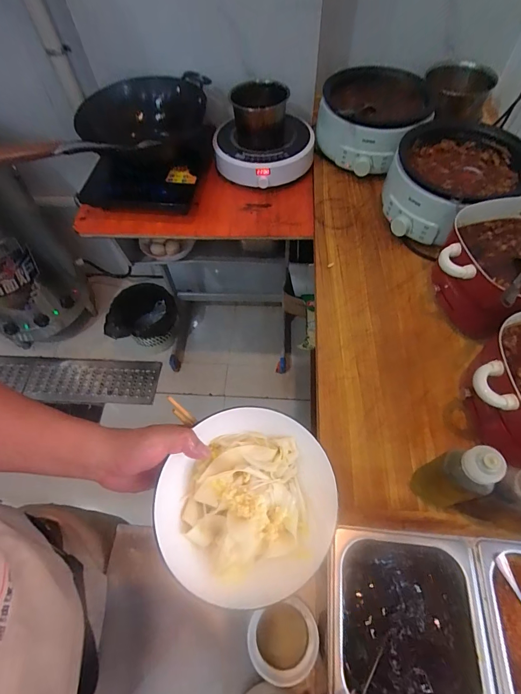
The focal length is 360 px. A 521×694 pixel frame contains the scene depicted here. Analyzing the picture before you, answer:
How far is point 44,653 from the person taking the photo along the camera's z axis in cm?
31.1

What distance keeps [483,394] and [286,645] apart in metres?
0.412

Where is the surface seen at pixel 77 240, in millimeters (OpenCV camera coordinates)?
(-787, -459, 1544)

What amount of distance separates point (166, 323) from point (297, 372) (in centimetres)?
61.1

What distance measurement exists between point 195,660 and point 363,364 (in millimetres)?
510

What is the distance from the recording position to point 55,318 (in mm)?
1537

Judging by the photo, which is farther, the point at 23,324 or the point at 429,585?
the point at 23,324

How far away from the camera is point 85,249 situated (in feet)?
5.310

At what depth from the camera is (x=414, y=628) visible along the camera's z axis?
15.82 inches

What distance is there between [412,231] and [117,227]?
703 millimetres

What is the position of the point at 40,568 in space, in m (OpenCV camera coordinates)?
(-0.212, 0.213, 0.347)

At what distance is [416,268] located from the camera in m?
0.787

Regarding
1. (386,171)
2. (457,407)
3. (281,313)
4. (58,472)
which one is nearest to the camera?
(58,472)

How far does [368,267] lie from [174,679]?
77.4 centimetres

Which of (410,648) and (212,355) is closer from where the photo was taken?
(410,648)

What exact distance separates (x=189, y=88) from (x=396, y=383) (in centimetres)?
87.0

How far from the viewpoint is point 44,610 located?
329 mm

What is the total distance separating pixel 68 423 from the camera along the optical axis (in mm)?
374

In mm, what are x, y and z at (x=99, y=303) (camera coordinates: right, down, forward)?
(-879, -236, 1963)

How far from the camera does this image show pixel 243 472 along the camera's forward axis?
41.6 centimetres

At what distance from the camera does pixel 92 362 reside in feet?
5.448

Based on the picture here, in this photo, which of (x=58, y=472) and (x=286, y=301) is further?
(x=286, y=301)

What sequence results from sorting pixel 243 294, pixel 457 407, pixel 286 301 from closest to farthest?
pixel 457 407
pixel 286 301
pixel 243 294
